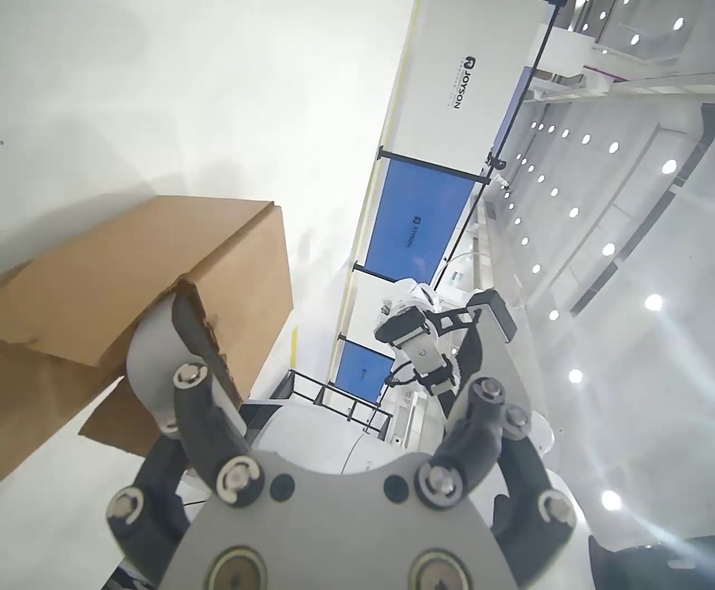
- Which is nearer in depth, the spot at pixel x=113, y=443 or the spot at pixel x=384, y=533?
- the spot at pixel x=384, y=533
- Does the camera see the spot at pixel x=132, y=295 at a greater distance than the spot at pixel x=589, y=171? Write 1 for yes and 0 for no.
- 0
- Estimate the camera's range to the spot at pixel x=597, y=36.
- 157.0 in
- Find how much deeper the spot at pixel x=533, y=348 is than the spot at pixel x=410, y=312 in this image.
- 209.4 in
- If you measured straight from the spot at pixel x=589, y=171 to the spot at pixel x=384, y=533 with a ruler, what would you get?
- 309.0 in
